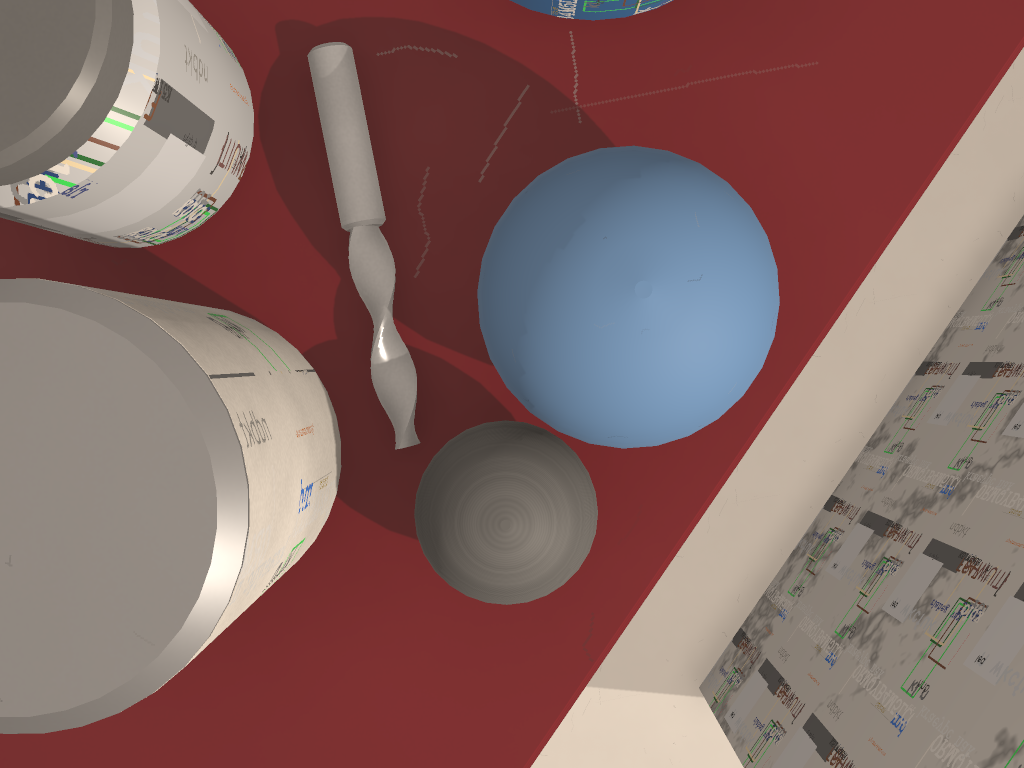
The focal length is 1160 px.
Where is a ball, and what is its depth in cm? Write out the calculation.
Position in the image: (506, 512)
Opposite edges: (441, 448), (570, 577)
Apparent size = sqrt((570 - 441)**2 + (577 - 448)**2) = 182 px
Actual size ~ 4.1 cm
Distance = focal length * actual size / apparent size = 1160 * 4.1 / 182 = 26.1 cm
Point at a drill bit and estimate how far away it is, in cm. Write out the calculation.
Position in the image: (364, 228)
Opposite edges: (328, 43), (407, 446)
Apparent size = sqrt((407 - 328)**2 + (446 - 43)**2) = 411 px
Actual size ~ 9.9 cm
Distance = focal length * actual size / apparent size = 1160 * 9.9 / 411 = 27.9 cm
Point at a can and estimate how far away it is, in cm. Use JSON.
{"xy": [142, 490], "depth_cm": 18.4}
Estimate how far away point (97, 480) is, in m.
0.184
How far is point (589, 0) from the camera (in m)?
0.270
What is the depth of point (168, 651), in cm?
18.5
